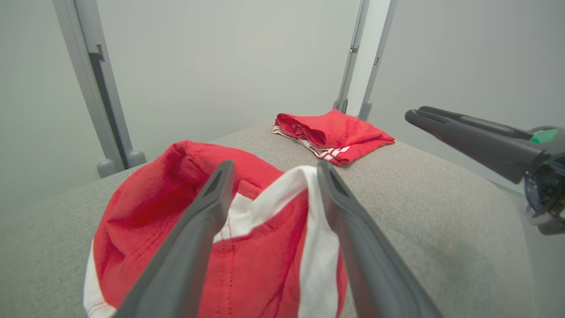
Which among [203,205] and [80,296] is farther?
[80,296]

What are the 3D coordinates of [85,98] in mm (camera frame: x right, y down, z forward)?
(-421, -116, 441)

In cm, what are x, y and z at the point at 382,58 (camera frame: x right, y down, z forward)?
(43.9, -42.2, 95.2)

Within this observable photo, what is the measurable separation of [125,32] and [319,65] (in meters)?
0.706

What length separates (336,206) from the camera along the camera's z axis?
0.079m

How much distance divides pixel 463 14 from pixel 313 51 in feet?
1.743

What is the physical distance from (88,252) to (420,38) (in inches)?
43.36

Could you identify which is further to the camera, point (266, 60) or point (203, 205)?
point (266, 60)

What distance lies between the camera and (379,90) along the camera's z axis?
100.6 cm

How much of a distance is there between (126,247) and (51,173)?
470 millimetres

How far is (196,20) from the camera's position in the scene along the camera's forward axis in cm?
52.8

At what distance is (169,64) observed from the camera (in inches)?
20.85

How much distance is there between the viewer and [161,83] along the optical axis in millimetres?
535

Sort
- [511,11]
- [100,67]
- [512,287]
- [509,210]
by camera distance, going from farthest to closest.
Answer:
1. [511,11]
2. [100,67]
3. [509,210]
4. [512,287]

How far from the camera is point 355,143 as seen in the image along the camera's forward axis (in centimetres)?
41.5

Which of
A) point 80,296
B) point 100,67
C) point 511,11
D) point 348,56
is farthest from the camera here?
point 348,56

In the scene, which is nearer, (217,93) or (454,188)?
(454,188)

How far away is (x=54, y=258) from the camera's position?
18.0 centimetres

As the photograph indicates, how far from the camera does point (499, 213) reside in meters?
0.315

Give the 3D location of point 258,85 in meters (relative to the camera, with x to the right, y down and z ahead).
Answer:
(-0.087, -0.237, 0.756)

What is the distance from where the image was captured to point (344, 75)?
109.5 centimetres

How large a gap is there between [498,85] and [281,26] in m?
0.778

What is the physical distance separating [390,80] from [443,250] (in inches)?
34.88
